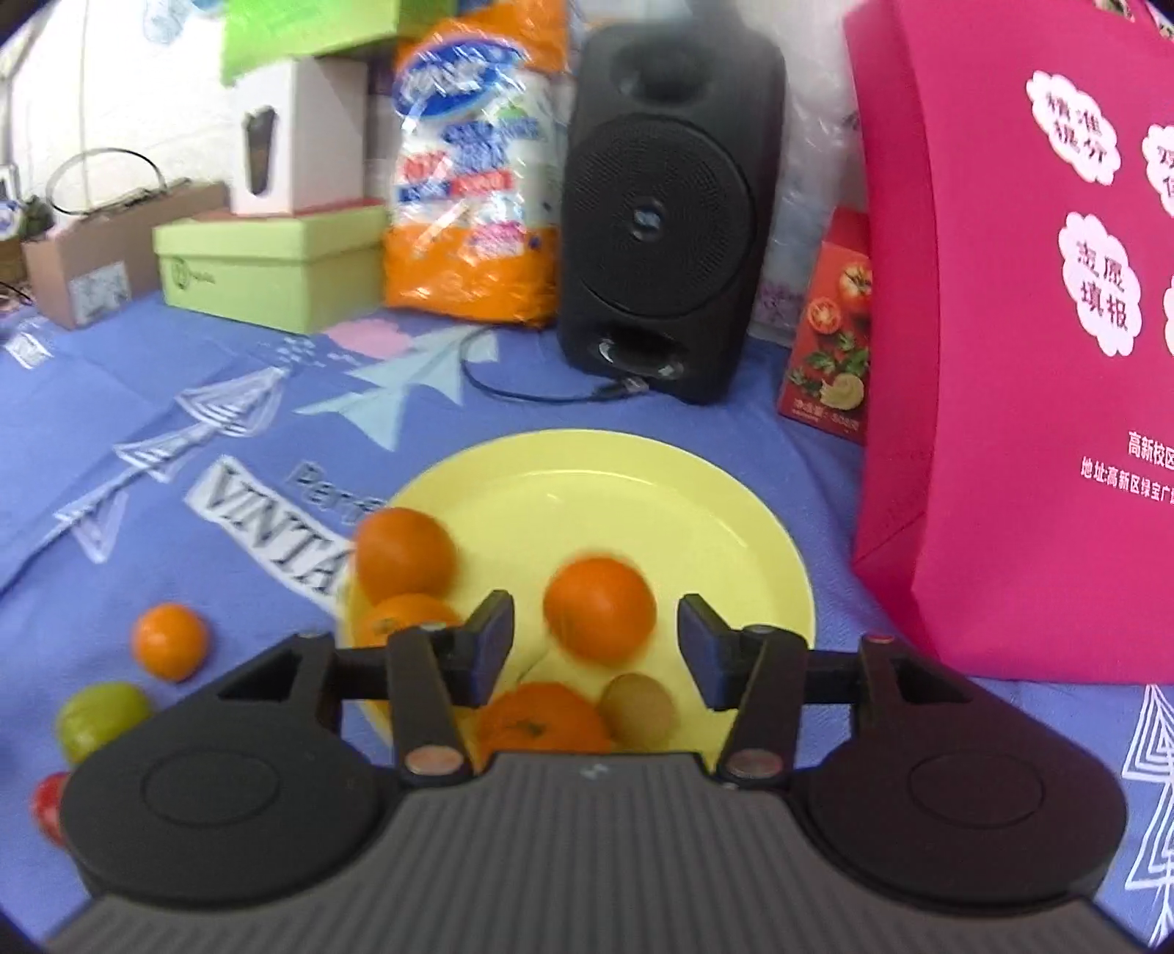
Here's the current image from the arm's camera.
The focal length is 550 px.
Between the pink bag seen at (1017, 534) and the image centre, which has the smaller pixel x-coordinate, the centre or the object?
the centre
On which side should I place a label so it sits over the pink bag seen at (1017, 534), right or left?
right
